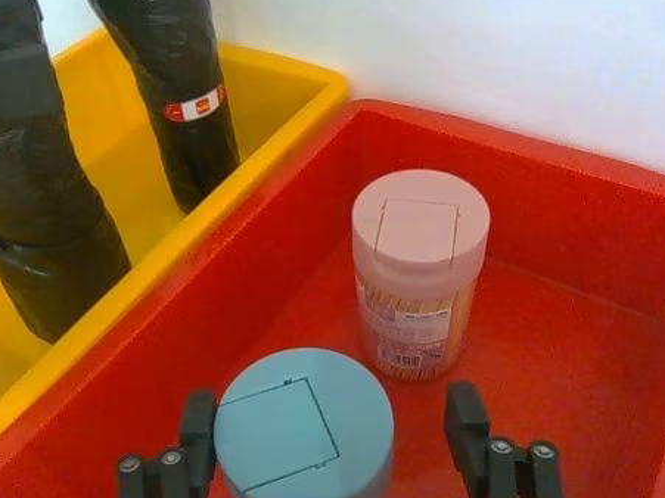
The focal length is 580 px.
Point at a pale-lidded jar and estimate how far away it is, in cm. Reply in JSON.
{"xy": [420, 277], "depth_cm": 20.1}
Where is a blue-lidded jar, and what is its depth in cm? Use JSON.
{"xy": [304, 430], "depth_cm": 14.7}
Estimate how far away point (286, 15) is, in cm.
30.9
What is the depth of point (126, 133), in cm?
39.6
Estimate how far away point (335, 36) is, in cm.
30.0
